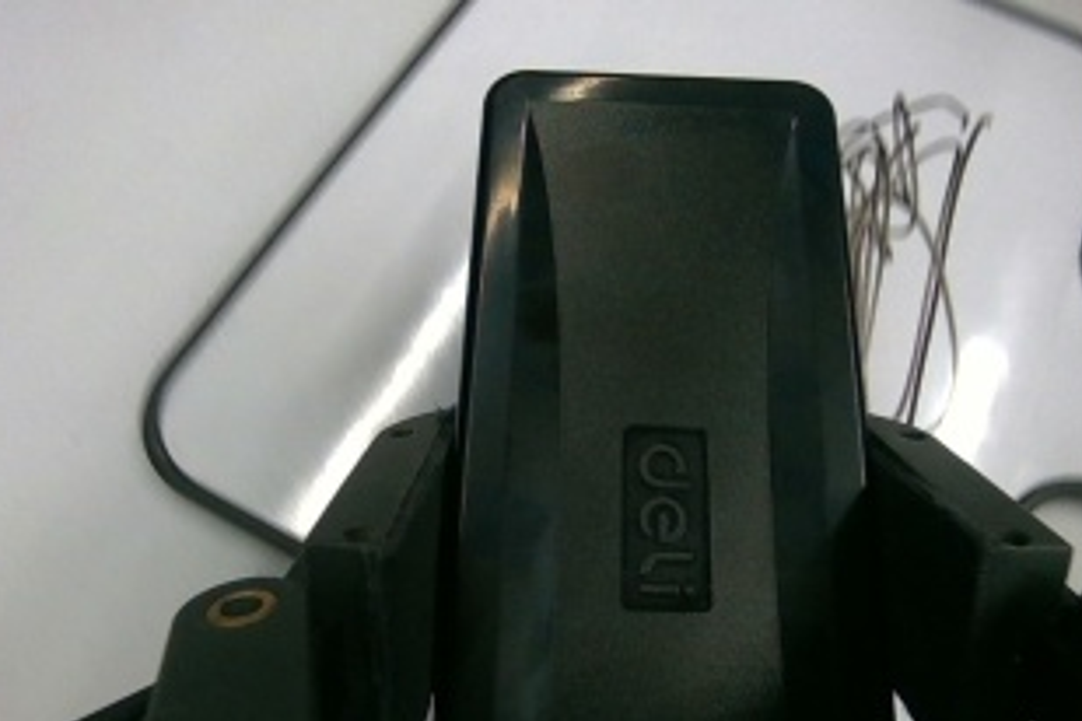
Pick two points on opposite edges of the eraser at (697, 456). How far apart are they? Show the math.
Physical size ≈ 4.2 cm
Edges: (460, 456), (863, 456)
Apparent size = 863 - 460 = 403 px
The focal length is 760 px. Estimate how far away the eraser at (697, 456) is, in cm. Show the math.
Distance from the camera = focal length · physical size / apparent size = 760 · 4.2 / 403 = 7.9 cm
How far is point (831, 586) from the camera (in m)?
0.076
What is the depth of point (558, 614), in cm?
7.4
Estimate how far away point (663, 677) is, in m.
0.073
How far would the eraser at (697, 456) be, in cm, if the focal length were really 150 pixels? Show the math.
Distance from the camera = focal length · physical size / apparent size = 150 · 4.2 / 403 = 1.6 cm
